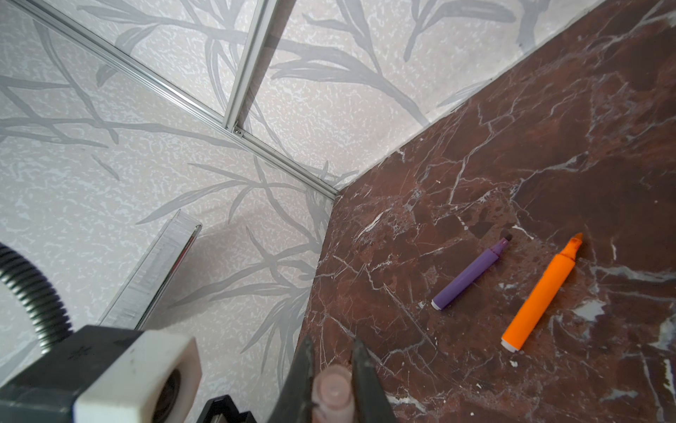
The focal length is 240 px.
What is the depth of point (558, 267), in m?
0.224
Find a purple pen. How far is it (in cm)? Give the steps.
Position in the image: (489, 256)
Edge pixels: (434, 307), (511, 236)
Apparent size = √((511 − 434)² + (307 − 236)²) = 105 px
True size ≈ 12.2 cm
Distance from the camera = focal length × true size / apparent size = 240 × 12.2 / 105 = 27.9 cm
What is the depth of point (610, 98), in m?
0.258
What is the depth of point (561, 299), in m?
0.222
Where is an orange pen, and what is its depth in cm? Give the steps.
Position in the image: (562, 265)
Edge pixels: (507, 349), (582, 234)
Apparent size = √((582 − 507)² + (349 − 234)²) = 137 px
True size ≈ 12.4 cm
Distance from the camera = focal length × true size / apparent size = 240 × 12.4 / 137 = 21.7 cm
